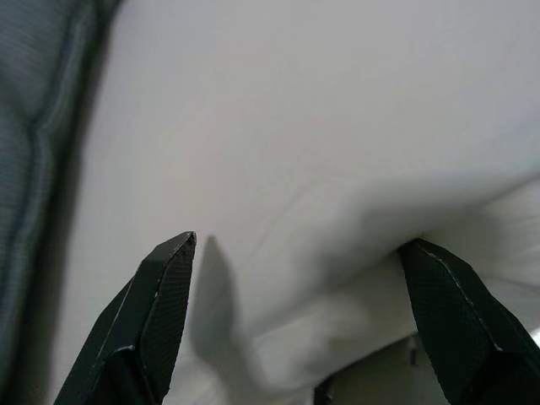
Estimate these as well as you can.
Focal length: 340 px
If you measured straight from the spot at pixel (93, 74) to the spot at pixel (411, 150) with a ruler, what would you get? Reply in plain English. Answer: That's roughly 18.9 cm.
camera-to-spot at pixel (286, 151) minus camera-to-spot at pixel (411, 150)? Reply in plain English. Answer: Depth difference is 2.6 cm.
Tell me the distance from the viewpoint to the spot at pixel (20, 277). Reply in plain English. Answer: Depth: 15.0 cm.
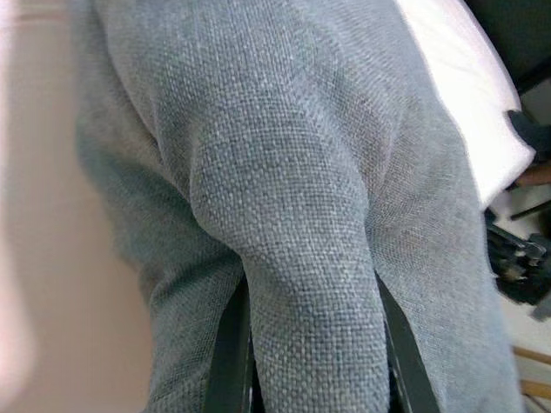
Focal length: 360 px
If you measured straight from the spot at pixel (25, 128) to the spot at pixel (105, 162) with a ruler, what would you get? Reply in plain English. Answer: That's roughly 8.2 cm.
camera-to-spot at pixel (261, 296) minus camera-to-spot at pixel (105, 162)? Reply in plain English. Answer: Depth difference is -6.4 cm.
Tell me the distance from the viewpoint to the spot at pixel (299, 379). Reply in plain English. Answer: Depth: 6.1 cm.
